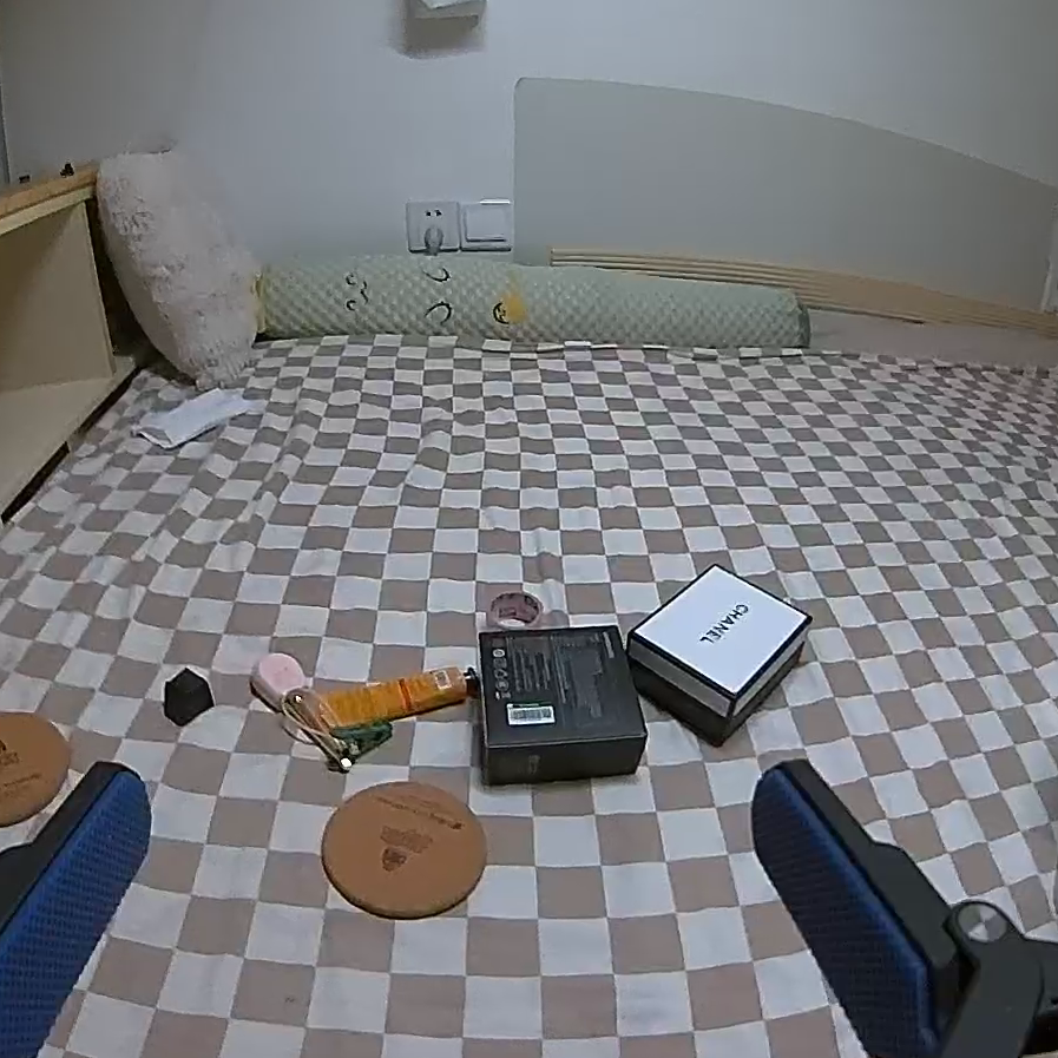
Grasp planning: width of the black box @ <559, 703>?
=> 10.3cm
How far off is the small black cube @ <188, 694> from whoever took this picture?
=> 46.9cm
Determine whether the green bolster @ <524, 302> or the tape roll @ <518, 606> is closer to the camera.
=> the tape roll
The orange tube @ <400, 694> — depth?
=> 50.0cm
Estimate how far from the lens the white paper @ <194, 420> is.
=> 81.7cm
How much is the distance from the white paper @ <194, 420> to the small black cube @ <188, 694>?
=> 45.1cm
